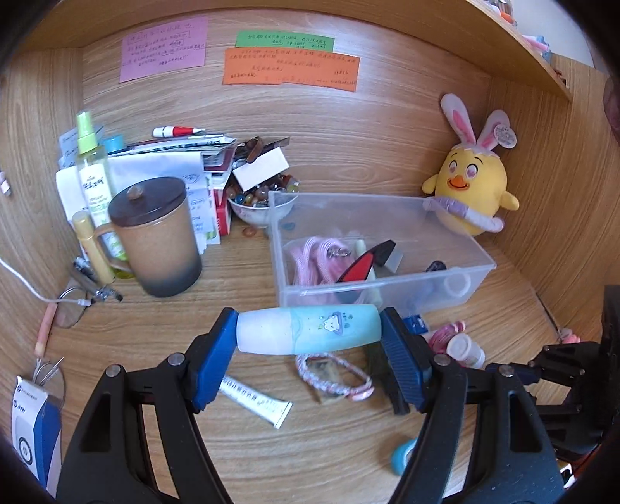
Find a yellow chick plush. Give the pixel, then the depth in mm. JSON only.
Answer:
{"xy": [468, 185], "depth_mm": 338}

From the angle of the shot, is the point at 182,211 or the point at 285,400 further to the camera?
the point at 182,211

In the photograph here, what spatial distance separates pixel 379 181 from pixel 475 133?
0.25 metres

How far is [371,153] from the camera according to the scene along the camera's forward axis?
0.40m

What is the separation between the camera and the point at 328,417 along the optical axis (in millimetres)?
164

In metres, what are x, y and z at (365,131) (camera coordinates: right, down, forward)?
(0.098, -0.209, 0.374)

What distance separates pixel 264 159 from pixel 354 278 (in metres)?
0.20

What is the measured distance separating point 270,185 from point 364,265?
18.7cm

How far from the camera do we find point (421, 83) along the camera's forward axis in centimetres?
32.2

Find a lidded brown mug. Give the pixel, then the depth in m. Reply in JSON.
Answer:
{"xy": [158, 237], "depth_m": 0.192}

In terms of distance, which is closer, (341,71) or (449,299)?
(449,299)

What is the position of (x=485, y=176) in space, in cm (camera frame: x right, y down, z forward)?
(30.4, -12.8, 31.6)

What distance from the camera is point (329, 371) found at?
189mm

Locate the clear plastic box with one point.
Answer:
(453, 271)

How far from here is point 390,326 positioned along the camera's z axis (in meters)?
0.10

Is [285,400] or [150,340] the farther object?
[150,340]

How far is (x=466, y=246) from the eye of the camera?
0.898ft

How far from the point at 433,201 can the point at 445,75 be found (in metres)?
0.27

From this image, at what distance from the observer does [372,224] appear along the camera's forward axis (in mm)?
351

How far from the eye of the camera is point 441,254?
32.9cm
